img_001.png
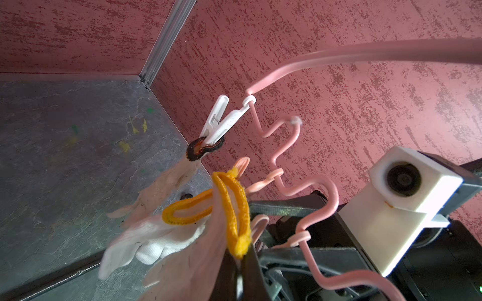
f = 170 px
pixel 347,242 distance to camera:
12.9 cm
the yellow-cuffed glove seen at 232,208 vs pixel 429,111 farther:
pixel 429,111
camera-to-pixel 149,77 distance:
63.4 cm
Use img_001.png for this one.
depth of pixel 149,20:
47.6 cm
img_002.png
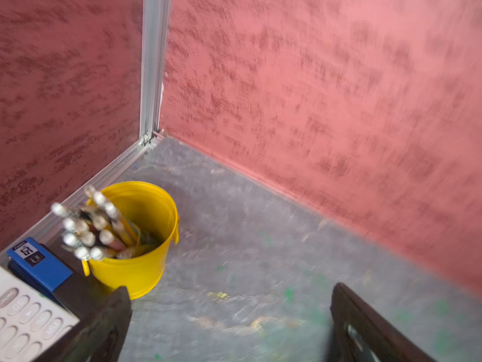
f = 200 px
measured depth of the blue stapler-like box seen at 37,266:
21.2 cm
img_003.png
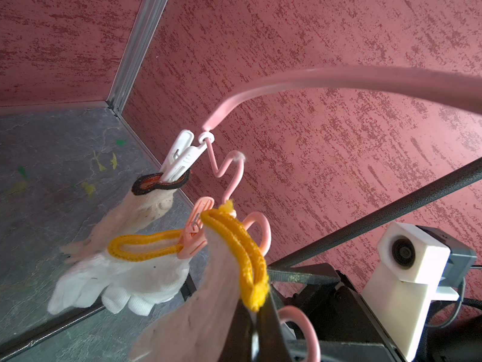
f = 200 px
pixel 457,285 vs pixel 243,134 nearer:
pixel 457,285
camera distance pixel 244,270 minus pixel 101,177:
-42.2 cm
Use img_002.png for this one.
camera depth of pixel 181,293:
28.8 cm
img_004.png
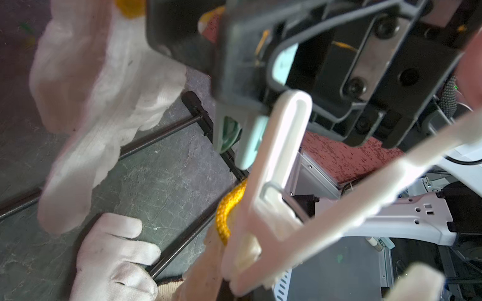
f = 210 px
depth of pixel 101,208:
35.1 cm
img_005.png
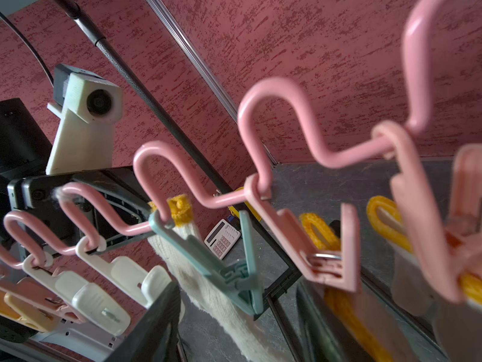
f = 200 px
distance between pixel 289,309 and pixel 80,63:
90.9 cm
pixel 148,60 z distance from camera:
74.3 cm
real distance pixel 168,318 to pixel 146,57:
87.6 cm
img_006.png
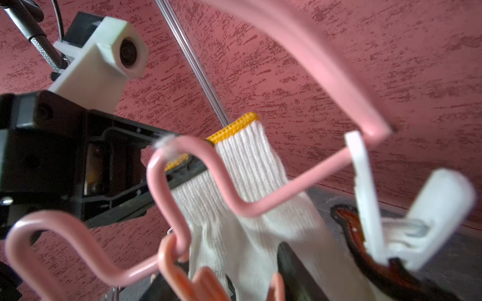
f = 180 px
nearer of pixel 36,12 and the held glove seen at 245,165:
the held glove seen at 245,165
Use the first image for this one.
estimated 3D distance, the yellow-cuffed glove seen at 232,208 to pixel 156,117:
56.1 cm
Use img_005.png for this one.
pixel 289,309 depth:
46.6 cm
